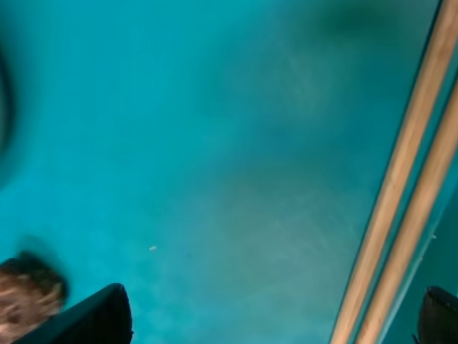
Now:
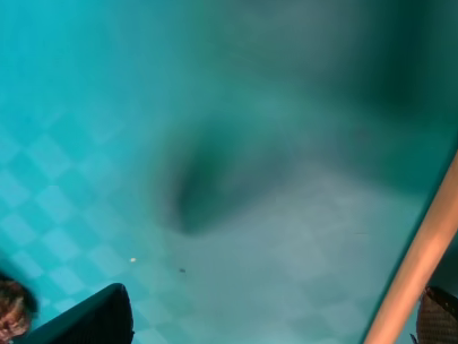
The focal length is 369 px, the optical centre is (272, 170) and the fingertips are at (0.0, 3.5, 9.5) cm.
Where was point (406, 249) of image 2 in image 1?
[363, 238]
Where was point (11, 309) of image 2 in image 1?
[52, 291]
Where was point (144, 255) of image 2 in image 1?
[161, 244]
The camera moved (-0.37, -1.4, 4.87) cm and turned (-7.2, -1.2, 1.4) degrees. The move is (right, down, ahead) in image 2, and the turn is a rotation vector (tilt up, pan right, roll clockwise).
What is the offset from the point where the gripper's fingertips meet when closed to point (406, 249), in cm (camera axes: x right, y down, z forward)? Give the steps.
Same point in image 1: (363, 238)
Lens distortion: small
With the camera's turn undone = (363, 238) rotated by (7.2, 1.2, -1.4) degrees = (371, 189)
Disparity in y = 189 - 249 = -60 px
Pixels from centre = 189 - 170 = 19 px
Depth = (focal length · move down - pixels from centre · move ahead) / disparity = (369 · (-1.4) - 19 · 4.87) / (-60) = (-516.6 - 92.53) / (-60) = -609.13 / (-60) = 10.2 cm
Right of the camera = (x - centre x) · depth / focal length = (406 - 272) · 10.2 / 369 = 3.7 cm
Down from the camera = (y - centre y) · depth / focal length = (249 - 170) · 10.2 / 369 = 2.2 cm
From the fingertips = (right, down, depth) - fingertips = (3.7, 2.2, 10.2) - (0.0, 3.5, 9.5) = (3.7, -1.3, 0.7) cm
Would the fingertips close on that exact spot? maybe
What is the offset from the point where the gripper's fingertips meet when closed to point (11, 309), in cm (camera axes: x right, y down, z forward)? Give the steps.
Same point in image 1: (52, 291)
Lens distortion: small
With the camera's turn undone = (52, 291) rotated by (7.2, 1.2, -1.4) degrees = (72, 245)
Disparity in y = 245 - 309 = -64 px
Pixels from centre = 245 - 170 = 75 px
Depth = (focal length · move down - pixels from centre · move ahead) / disparity = (369 · (-1.4) - 75 · 4.87) / (-64) = (-516.6 - 365.25) / (-64) = -881.85 / (-64) = 13.8 cm
Right of the camera ≈ -9.9 cm
Down from the camera ≈ 5.3 cm
From the fingertips = (right, down, depth) - fingertips = (-9.9, 5.3, 13.8) - (0.0, 3.5, 9.5) = (-9.9, 1.8, 4.3) cm
Would the fingertips close on that exact spot? no
